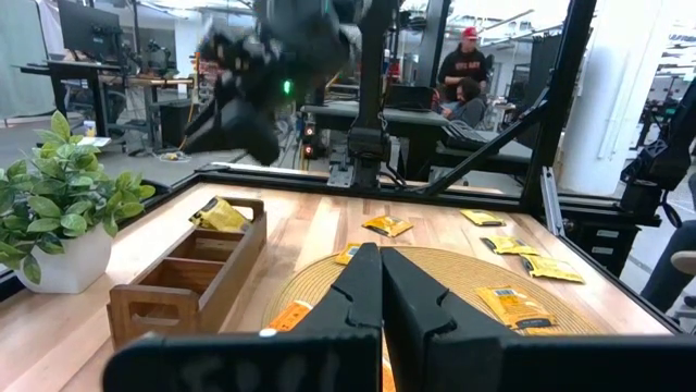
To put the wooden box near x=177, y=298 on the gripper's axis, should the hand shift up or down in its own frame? Move down.
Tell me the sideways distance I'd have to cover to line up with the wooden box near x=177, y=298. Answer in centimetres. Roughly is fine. 16cm left, roughly.
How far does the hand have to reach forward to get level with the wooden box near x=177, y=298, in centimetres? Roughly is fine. About 16cm, forward only.
